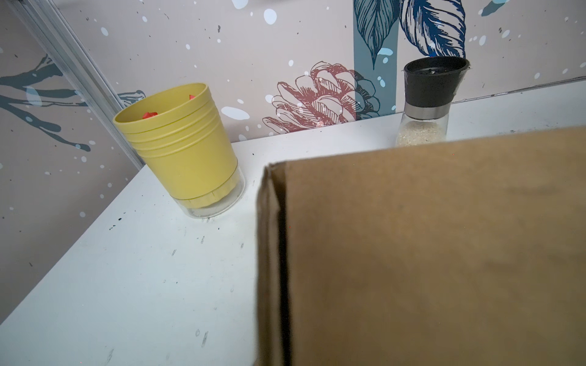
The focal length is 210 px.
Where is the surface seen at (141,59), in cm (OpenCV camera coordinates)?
(-31.4, -23.3, 43.1)

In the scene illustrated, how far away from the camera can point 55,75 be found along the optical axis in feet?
1.296

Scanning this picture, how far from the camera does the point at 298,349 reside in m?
0.060

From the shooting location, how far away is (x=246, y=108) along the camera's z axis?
48.5 cm

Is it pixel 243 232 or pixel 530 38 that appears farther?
pixel 530 38

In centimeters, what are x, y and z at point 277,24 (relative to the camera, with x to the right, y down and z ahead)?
(-2.6, -27.5, 39.3)

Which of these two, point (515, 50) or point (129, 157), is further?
point (129, 157)

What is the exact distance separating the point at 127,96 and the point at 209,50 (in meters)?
0.229

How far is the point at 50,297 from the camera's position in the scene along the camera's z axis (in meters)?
0.270

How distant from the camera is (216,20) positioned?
0.391 metres

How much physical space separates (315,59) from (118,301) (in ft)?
1.580

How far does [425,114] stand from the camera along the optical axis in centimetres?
25.1

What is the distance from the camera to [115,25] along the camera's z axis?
1.299ft

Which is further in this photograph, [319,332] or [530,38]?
[530,38]

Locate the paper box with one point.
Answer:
(428, 253)

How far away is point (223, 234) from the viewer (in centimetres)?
28.8

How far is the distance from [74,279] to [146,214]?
4.43 inches

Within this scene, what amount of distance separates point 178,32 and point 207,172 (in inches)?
12.18
